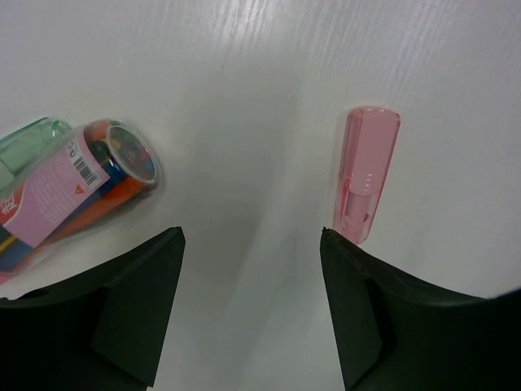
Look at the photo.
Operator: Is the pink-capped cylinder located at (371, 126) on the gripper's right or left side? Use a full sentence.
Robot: To bring the tool in line with the pink-capped cylinder located at (371, 126), nudge it right.
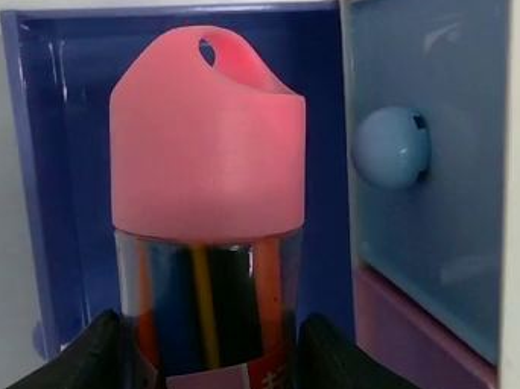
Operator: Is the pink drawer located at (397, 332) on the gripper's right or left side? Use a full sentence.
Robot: To bring the tool in line with the pink drawer located at (397, 332), nudge it right.
